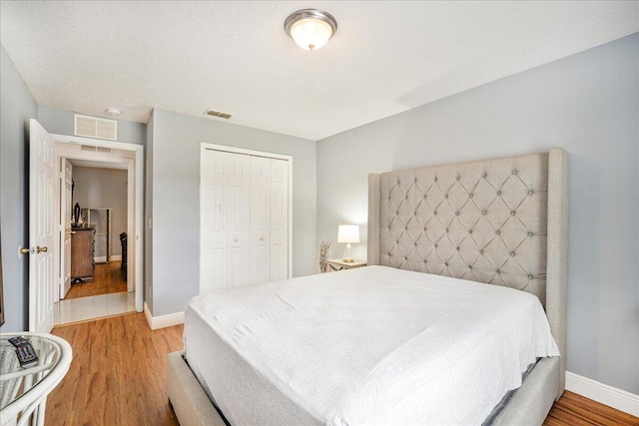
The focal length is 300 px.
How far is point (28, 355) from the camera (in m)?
1.063
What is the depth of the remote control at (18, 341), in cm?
116.1
